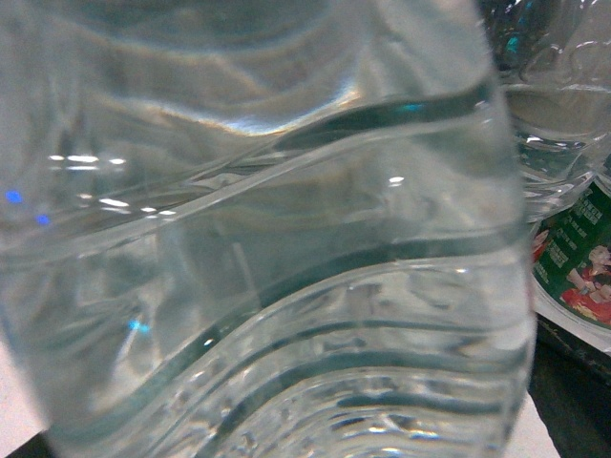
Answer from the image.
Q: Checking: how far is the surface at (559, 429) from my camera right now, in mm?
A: 85 mm.
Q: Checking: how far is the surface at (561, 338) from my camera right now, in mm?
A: 84 mm.
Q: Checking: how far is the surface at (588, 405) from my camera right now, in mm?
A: 76 mm.
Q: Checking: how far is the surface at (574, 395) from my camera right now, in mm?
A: 79 mm.
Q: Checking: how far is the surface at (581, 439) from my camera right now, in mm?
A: 79 mm.
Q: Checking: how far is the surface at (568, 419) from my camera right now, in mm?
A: 82 mm.
